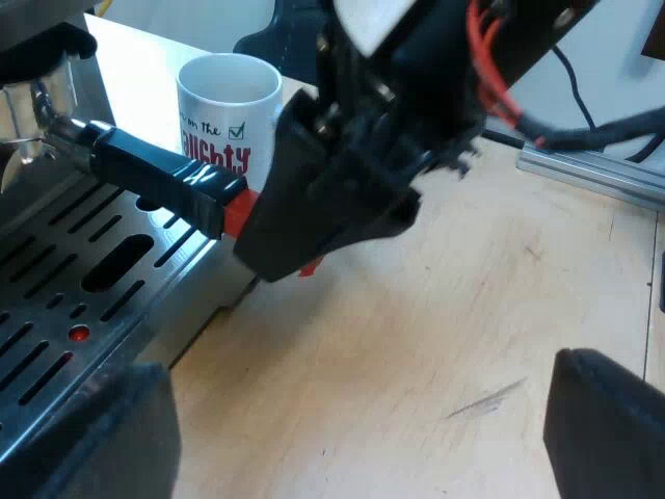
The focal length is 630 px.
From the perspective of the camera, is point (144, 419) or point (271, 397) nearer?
point (144, 419)

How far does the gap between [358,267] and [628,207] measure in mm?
273

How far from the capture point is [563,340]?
45.4cm

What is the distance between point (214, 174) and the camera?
0.280m

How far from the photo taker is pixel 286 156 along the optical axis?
0.743 ft

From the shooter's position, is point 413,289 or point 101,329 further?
point 413,289

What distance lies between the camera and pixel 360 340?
43.3cm

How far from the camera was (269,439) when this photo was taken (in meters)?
0.370

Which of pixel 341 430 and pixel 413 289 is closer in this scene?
pixel 341 430

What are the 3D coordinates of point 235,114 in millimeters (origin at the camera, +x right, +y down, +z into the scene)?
(-77, -110, 463)

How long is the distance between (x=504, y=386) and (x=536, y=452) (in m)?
0.049

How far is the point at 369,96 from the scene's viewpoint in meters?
0.207

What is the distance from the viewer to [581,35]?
1.277m

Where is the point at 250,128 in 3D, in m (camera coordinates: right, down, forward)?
(-0.068, -0.103, 0.476)

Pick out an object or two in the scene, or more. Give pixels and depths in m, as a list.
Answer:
- espresso machine (63,312): 0.350 m
- aluminium rail (593,172): 0.585 m
- white mug (223,115): 0.462 m
- pale wooden worktop (416,353): 0.430 m

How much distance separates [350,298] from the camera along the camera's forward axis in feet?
1.511

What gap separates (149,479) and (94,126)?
0.232 m

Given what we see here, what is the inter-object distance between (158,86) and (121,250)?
313mm
